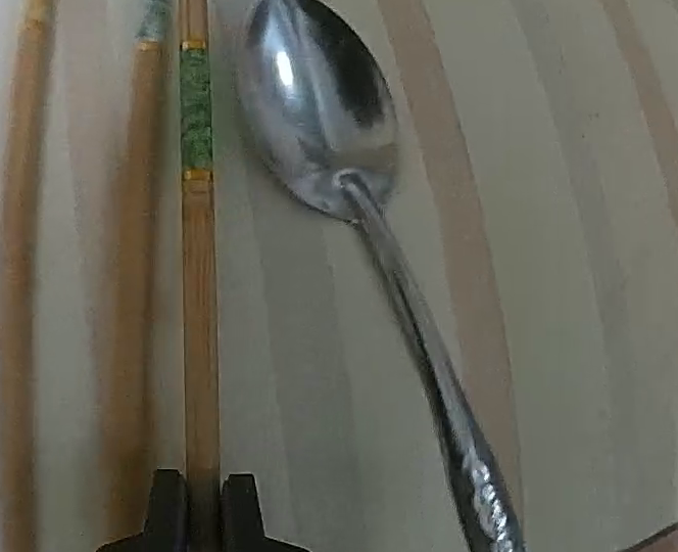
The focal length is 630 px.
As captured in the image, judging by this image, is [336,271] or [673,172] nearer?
[336,271]

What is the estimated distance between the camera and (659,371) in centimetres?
14.8

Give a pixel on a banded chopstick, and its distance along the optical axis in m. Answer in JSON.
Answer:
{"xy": [139, 209], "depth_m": 0.125}

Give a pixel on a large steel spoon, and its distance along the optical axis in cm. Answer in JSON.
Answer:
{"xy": [324, 107], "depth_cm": 13.2}

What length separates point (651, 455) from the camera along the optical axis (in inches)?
5.63

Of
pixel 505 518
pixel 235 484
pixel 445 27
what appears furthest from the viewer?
pixel 445 27

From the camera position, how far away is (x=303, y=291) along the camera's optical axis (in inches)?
5.12

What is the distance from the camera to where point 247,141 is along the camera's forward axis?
0.13 metres

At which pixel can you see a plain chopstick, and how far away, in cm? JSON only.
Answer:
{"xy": [29, 209], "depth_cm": 12.0}

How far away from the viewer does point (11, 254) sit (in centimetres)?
11.7

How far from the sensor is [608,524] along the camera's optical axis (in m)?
0.14

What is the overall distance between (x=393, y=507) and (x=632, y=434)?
0.214ft

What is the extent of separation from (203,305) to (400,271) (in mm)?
42

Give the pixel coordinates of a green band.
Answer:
(196,111)

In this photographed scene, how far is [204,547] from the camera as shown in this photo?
0.11 metres

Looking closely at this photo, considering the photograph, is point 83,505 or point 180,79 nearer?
point 83,505

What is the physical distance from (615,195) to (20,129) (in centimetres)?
14.4

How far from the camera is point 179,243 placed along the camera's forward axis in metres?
0.13

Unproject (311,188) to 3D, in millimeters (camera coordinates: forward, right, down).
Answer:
(131, -5, -18)

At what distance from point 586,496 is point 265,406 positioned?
8.0 cm

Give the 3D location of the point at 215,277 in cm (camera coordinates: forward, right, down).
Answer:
(12.3, -2.4, 0.0)
